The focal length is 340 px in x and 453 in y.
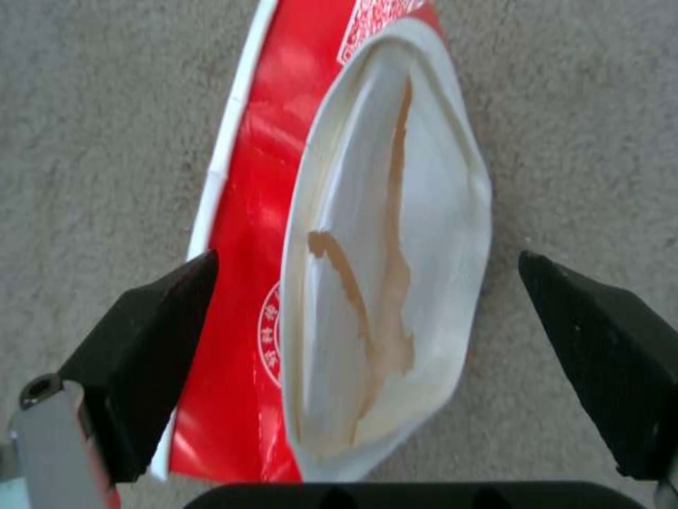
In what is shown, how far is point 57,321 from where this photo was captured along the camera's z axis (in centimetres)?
16.1

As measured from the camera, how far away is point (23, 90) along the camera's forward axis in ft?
0.575

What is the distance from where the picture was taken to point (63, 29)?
0.584 feet

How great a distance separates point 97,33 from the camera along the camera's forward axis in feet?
0.574
